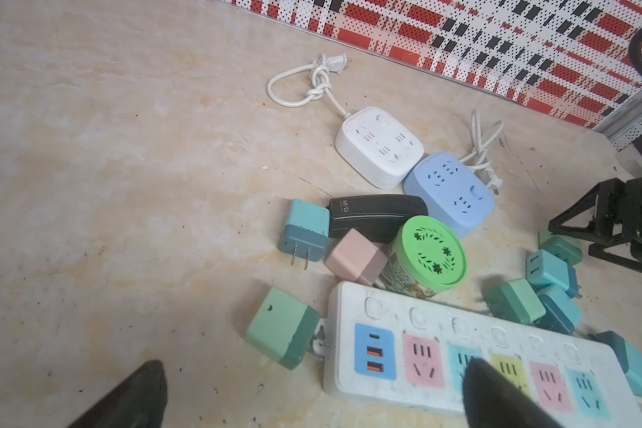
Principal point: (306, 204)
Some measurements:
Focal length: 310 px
Prompt: From the gripper's fingertips, what is the position of the white power strip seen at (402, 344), in cm? Axes: x forward, y left, z up.
Response: (15.0, -7.1, -5.4)

